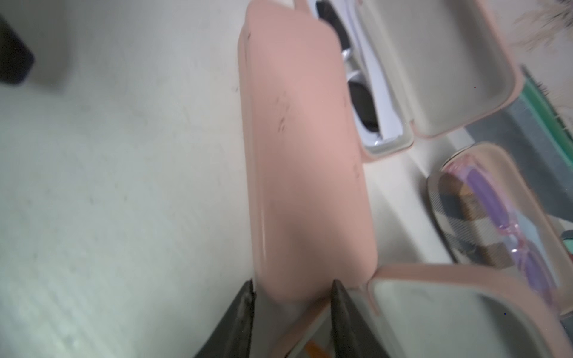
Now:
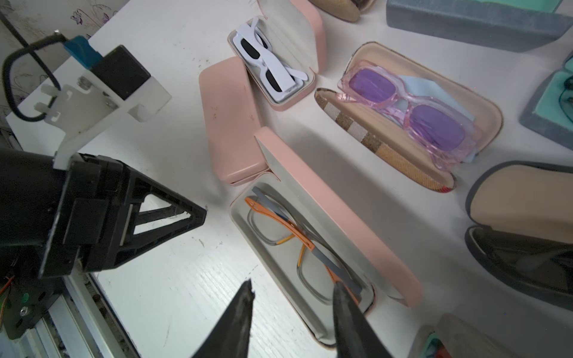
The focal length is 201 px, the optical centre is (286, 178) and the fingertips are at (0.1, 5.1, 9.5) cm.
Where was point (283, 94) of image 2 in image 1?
[378, 141]
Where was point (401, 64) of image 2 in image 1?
[511, 190]
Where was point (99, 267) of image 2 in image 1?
out of view
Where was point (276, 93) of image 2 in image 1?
[364, 130]
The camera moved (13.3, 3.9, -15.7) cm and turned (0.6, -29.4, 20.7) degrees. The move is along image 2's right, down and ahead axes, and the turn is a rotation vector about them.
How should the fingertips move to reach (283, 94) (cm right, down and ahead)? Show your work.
In image 1: (378, 141)
Lens distortion: small
Without the rotation = (378, 141) rotated by (-0.6, 29.4, -20.7) degrees = (523, 56)
Shift in x = 523 − 283 = 240 px
Pixels from centre = 523 − 286 = 237 px
Depth = (focal length × move right − pixels from centre × move ahead) ÷ shift = (201 × 13.3 − 237 × (-15.7)) ÷ 240 = (2673.3 − (-3720.9)) ÷ 240 = 6394.2 ÷ 240 = 26.6 cm
Right of the camera ≈ -0.3 cm
Down from the camera ≈ -10.3 cm
Offset = (right, down, depth) − fingertips = (-0.3, -10.3, 26.6) − (0.1, 5.1, 9.5) = (-0.4, -15.4, 17.1) cm
Would closing now pinch that exact spot? no
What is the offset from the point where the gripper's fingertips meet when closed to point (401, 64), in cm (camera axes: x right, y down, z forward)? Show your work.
In image 1: (511, 190)
Lens distortion: small
Without the rotation = (511, 190) rotated by (-0.6, 29.4, -20.7) degrees = (1140, -68)
Shift in x = 1140 − 401 = 739 px
Pixels from centre = 1140 − 286 = 854 px
Depth = (focal length × move right − pixels from centre × move ahead) ÷ shift = (201 × 13.3 − 854 × (-15.7)) ÷ 739 = (2673.3 − (-13407.8)) ÷ 739 = 16081.1 ÷ 739 = 21.8 cm
Right of the camera ≈ 12.5 cm
Down from the camera ≈ -11.5 cm
Offset = (right, down, depth) − fingertips = (12.5, -11.5, 21.8) − (0.1, 5.1, 9.5) = (12.4, -16.6, 12.3) cm
Would closing now pinch that exact spot? no
